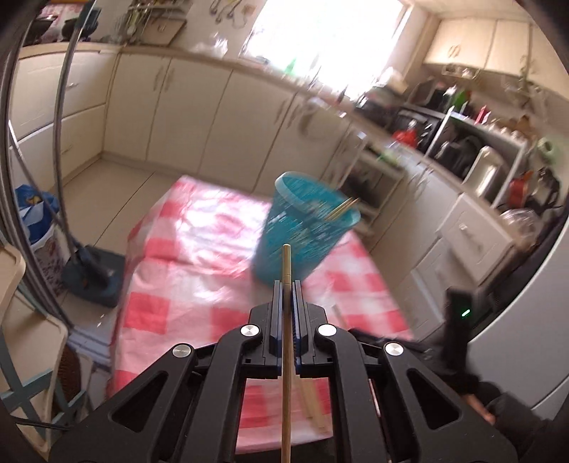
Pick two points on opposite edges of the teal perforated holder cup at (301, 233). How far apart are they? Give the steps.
Physical size ≈ 10.8 cm
Edge pixels: (264, 223), (336, 244)
Size in pixels = √((336 − 264)² + (244 − 223)²) = 75 px
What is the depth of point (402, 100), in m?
1.383
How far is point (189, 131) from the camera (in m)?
1.087
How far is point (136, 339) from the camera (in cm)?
18.5
